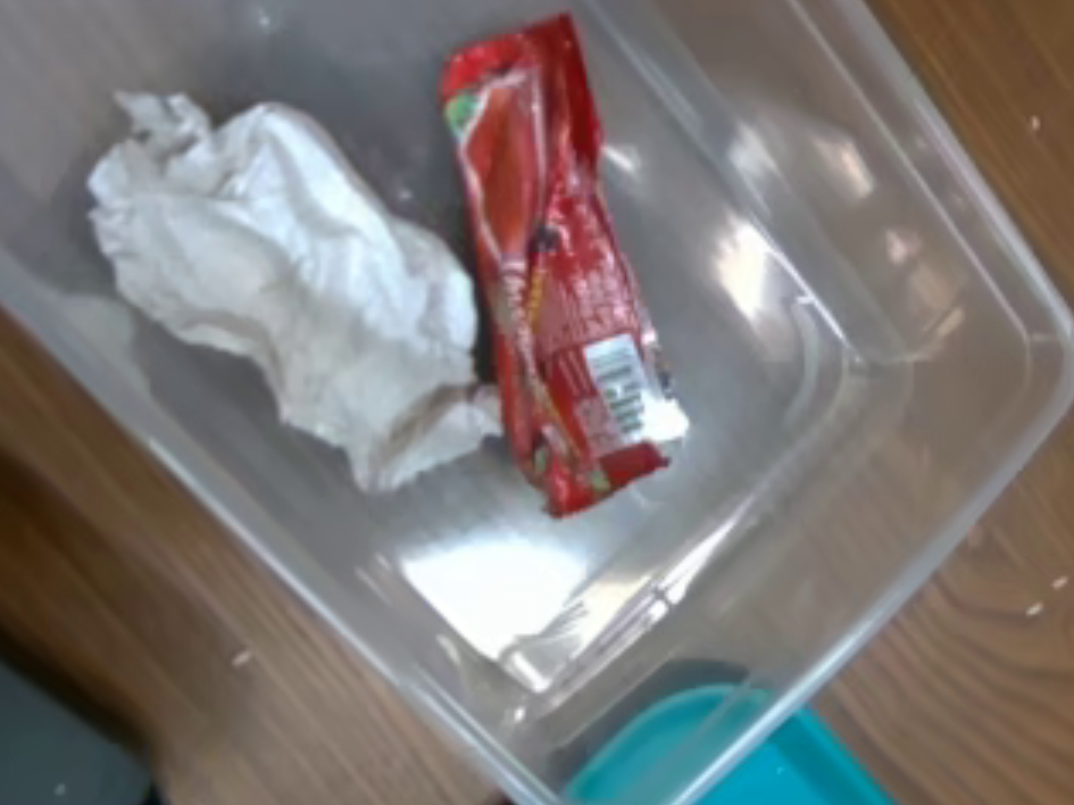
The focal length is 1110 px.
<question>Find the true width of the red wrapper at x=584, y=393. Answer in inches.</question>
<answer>About 1.6 in, judging by the image.</answer>
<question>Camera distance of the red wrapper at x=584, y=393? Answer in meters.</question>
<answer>Around 0.330 m.</answer>
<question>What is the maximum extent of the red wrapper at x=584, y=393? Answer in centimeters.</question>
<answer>13.2 cm, roughly.</answer>
